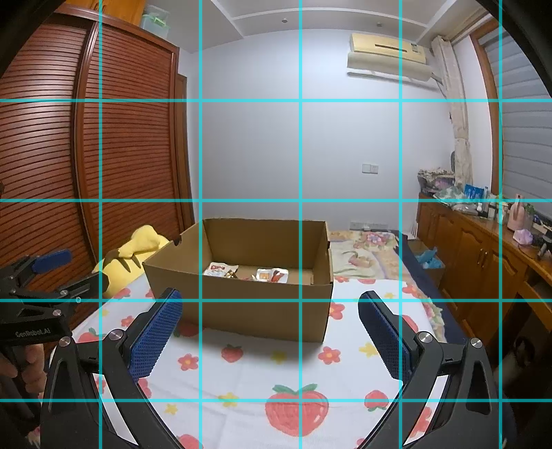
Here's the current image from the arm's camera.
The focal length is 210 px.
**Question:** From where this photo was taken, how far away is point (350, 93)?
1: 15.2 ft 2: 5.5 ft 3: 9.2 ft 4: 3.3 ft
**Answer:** 2

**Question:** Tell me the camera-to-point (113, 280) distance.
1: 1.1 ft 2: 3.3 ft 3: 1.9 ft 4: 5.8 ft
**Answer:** 3

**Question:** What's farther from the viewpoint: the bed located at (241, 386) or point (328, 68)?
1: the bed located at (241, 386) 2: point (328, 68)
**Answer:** 2

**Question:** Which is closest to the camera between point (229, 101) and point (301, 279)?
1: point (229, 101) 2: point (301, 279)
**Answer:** 2

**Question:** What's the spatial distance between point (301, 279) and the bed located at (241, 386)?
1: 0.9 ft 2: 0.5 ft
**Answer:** 1

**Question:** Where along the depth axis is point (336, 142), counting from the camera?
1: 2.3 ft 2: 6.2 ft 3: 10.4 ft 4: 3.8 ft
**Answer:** 2

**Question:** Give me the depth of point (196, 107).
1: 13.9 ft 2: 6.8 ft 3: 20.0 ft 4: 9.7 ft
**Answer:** 2

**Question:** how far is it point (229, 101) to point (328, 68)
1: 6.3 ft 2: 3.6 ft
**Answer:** 2

